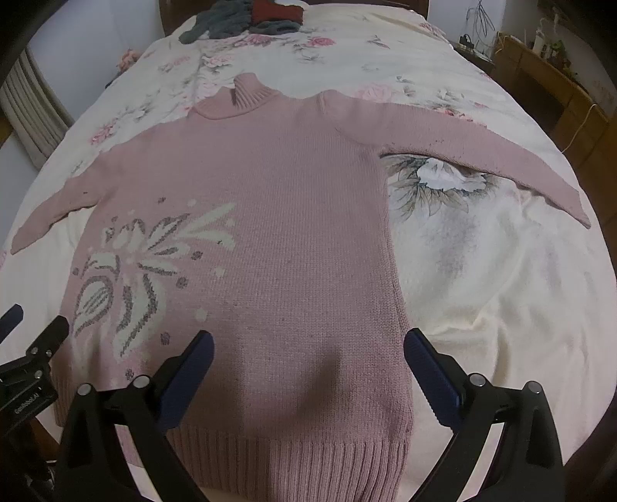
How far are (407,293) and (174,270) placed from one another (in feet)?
0.732

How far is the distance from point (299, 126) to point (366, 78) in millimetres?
229

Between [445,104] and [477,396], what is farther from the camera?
[445,104]

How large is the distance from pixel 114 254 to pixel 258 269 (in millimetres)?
199

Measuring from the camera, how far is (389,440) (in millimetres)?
142

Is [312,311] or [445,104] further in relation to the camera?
[445,104]

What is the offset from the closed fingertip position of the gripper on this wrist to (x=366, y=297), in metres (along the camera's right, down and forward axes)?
(0.046, -0.008, 0.059)

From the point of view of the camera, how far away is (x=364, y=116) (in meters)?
0.308

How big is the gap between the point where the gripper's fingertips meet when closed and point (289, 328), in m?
0.059

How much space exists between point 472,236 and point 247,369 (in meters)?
0.244

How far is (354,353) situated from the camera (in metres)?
0.170

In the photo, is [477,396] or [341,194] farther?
[341,194]

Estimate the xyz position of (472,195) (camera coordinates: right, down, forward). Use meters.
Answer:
(0.192, -0.079, 0.221)

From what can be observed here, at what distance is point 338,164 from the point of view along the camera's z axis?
26.0cm

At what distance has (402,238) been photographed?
214 mm

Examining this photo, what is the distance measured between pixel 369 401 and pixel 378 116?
14.48 inches

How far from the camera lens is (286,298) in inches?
7.69

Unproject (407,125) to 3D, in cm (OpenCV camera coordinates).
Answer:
(14.9, -20.6, 28.9)

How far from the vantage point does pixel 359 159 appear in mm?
256

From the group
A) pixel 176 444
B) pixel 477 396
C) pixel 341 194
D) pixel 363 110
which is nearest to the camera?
pixel 477 396

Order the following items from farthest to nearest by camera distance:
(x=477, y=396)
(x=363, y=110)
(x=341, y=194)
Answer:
(x=363, y=110)
(x=341, y=194)
(x=477, y=396)

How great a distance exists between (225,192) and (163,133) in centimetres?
25.1

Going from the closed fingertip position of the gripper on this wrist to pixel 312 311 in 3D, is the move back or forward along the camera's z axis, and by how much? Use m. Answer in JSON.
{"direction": "forward", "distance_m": 0.059}

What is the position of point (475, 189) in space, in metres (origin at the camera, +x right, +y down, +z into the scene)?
(0.205, -0.090, 0.227)

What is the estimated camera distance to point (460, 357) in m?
0.162

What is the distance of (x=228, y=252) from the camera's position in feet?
0.726

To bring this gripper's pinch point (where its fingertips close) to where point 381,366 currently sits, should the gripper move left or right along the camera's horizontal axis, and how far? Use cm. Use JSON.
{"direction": "right", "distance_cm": 5.4}
